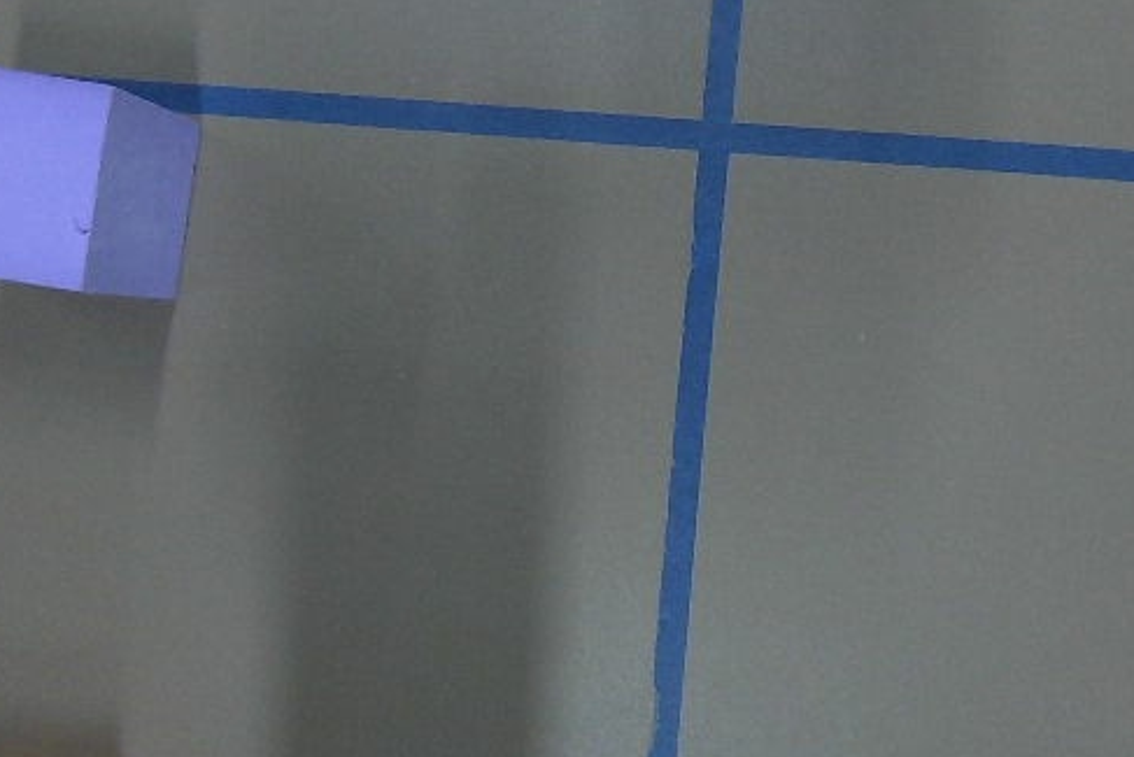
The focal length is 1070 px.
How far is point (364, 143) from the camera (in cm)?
36.2
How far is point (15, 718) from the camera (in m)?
0.36
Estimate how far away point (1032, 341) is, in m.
0.35
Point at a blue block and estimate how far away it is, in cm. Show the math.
Position in the image: (33, 178)
Edge pixels: (28, 284), (59, 79)
Size in the image = sqrt((59 - 28)^2 + (284 - 79)^2) = 207 px
Actual size: about 5.9 cm
Depth = focal length * actual size / size in the image = 1070 * 5.9 / 207 = 30.5 cm
